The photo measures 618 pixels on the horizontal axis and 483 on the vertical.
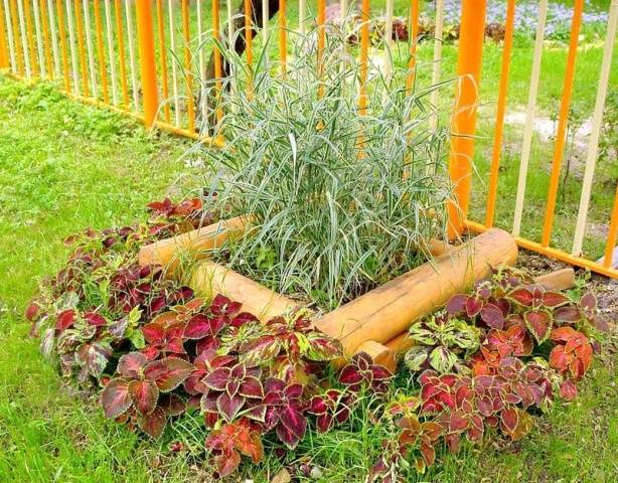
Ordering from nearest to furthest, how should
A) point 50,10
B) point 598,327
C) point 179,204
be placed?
point 598,327
point 179,204
point 50,10

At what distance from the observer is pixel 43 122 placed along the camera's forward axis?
5.63 meters

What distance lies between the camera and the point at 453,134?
2.94m

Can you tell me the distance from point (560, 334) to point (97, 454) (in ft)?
5.33

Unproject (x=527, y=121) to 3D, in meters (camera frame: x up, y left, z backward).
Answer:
(0.54, -0.99, -3.32)

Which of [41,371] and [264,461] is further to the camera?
[41,371]

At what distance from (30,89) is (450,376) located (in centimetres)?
523

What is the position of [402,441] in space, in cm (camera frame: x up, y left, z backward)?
(-60, -28, -219)

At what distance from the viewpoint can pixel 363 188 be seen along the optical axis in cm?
283

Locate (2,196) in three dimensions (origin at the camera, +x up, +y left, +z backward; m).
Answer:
(0.26, 1.77, -4.23)

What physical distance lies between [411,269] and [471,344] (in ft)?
2.00

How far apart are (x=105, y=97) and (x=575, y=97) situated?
3758 millimetres

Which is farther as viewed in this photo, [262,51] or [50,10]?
[50,10]

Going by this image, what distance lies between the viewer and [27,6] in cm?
639

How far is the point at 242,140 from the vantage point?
297cm

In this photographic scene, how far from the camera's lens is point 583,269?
134 inches

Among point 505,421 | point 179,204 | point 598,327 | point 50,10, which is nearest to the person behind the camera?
point 505,421

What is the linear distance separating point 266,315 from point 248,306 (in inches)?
4.6

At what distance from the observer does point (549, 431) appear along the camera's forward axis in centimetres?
247

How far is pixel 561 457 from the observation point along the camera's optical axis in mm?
2340

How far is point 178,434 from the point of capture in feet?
7.80

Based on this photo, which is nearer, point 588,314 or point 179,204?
point 588,314

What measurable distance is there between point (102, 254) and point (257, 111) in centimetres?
100
